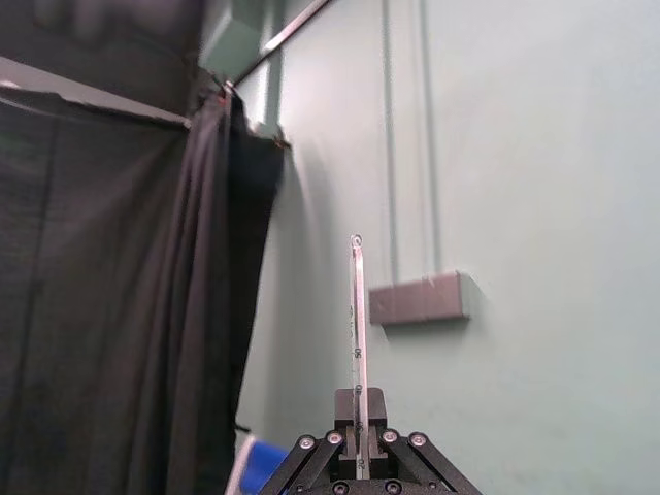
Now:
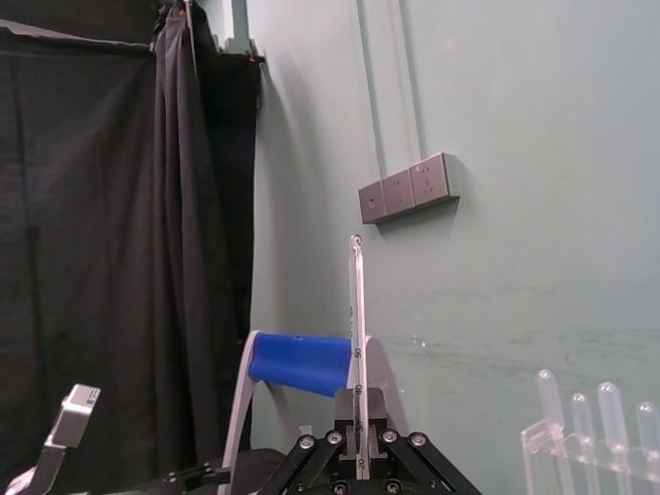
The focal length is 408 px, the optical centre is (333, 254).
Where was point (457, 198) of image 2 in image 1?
[468, 317]
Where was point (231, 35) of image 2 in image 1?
[261, 119]
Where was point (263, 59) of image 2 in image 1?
[289, 145]
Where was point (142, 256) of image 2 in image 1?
[141, 323]
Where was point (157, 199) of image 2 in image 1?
[167, 268]
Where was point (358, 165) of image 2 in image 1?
[370, 263]
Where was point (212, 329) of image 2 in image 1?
[202, 413]
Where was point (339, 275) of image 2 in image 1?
[339, 370]
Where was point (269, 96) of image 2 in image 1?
[290, 180]
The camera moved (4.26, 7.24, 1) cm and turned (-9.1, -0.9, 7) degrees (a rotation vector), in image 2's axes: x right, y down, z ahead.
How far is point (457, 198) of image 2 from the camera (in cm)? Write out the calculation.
Same point in image 1: (468, 317)
Lens distortion: small
Corrected for the turn = (468, 317) rotated by (9.1, 0.9, -7) degrees = (477, 235)
Parallax in y = 235 - 198 = 37 px
Pixels from centre = 235 - 254 = -19 px
Depth = (focal length * move down - pixels from centre * move ahead) / parallax = (408 * 7.24 - (-19) * 1) / 37 = (2953.92 - (-19)) / 37 = 2972.92 / 37 = 80.3 cm
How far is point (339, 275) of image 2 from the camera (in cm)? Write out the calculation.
Same point in image 1: (339, 370)
Lens distortion: small
Corrected for the turn = (339, 370) rotated by (9.1, 0.9, -7) degrees = (355, 301)
Parallax in y = 301 - 275 = 26 px
Pixels from centre = 301 - 254 = 47 px
Depth = (focal length * move down - pixels from centre * move ahead) / parallax = (408 * 7.24 - 47 * 1) / 26 = (2953.92 - 47) / 26 = 2906.92 / 26 = 111.8 cm
